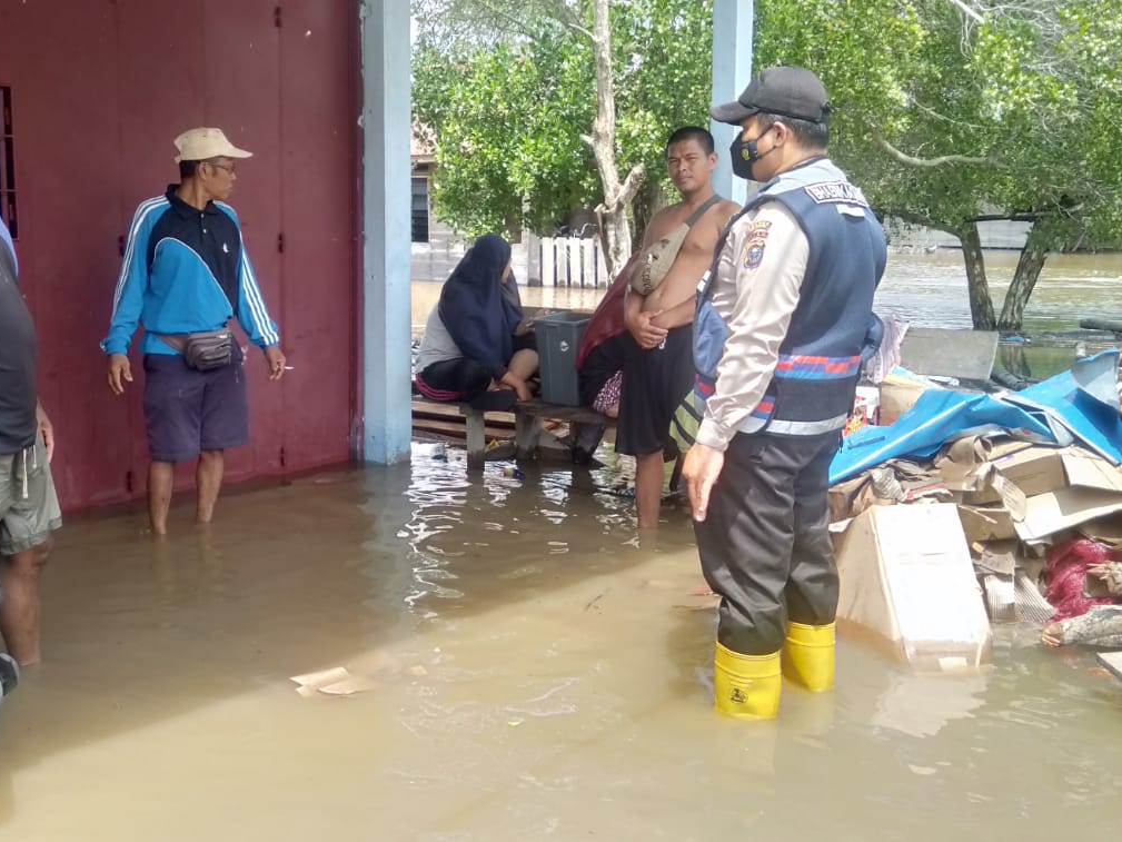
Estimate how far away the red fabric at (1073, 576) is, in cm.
497.7
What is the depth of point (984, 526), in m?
5.031
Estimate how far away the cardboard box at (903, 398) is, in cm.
632.4
